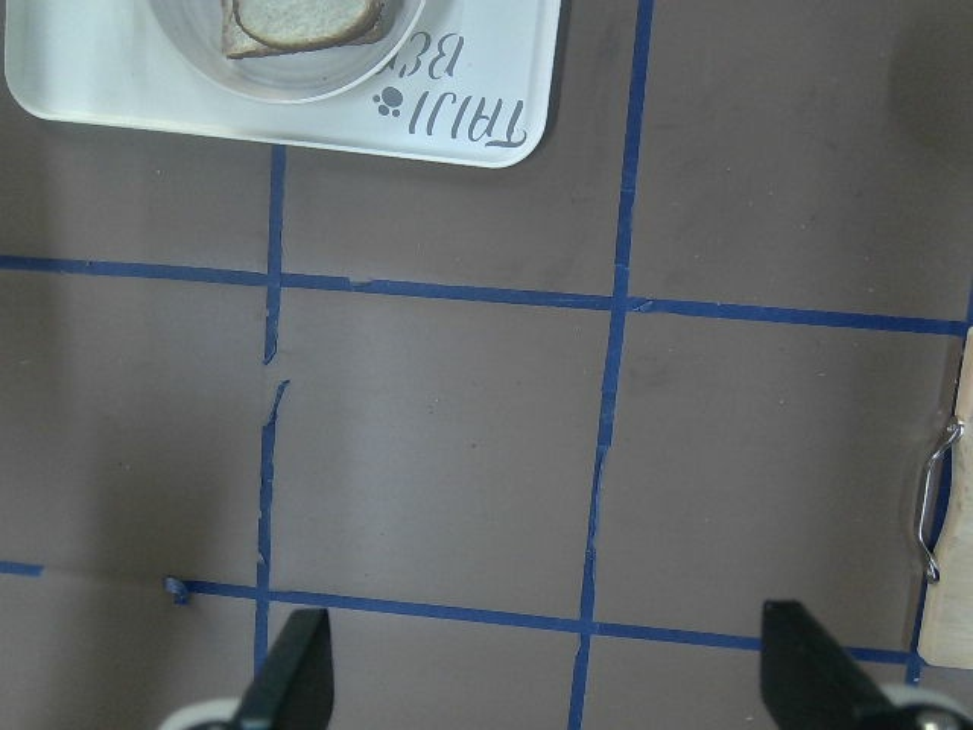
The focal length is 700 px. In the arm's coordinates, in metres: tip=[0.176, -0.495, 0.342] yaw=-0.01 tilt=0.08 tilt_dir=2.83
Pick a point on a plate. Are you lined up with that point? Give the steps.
Plate: pixel (320, 75)
Going straight down, the gripper lands at: (547, 412)
Offset right in the picture ~ -0.153 m
Offset up in the picture ~ 0.237 m
Picture right, in the arm's axes = (cos(yaw), sin(yaw)) = (cos(-0.01), sin(-0.01)) = (1.000, -0.010)
Picture up, in the arm's axes = (-sin(yaw), cos(yaw)) = (0.010, 1.000)
Move = offset right * picture right + offset up * picture up = -0.153 * (1.000, -0.010) + 0.237 * (0.010, 1.000) = (-0.151, 0.239) m
New position = tip + move = (0.176, -0.495) + (-0.151, 0.239) = (0.025, -0.256) m
Distance to move = sqrt((-0.151)**2 + 0.239**2) = 0.283 m
Lined up (within 0.02 m)? 0.283 >= 0.02, so no
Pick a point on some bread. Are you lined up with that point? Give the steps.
Bread: pixel (282, 23)
Going straight down, the gripper lands at: (547, 412)
Offset right in the picture ~ -0.166 m
Offset up in the picture ~ 0.257 m
Picture right, in the arm's axes = (cos(yaw), sin(yaw)) = (cos(-0.01), sin(-0.01)) = (1.000, -0.010)
Picture up, in the arm's axes = (-sin(yaw), cos(yaw)) = (0.010, 1.000)
Move = offset right * picture right + offset up * picture up = -0.166 * (1.000, -0.010) + 0.257 * (0.010, 1.000) = (-0.163, 0.259) m
New position = tip + move = (0.176, -0.495) + (-0.163, 0.259) = (0.013, -0.236) m
Distance to move = sqrt((-0.163)**2 + 0.259**2) = 0.306 m
Lined up (within 0.02 m)? 0.306 >= 0.02, so no
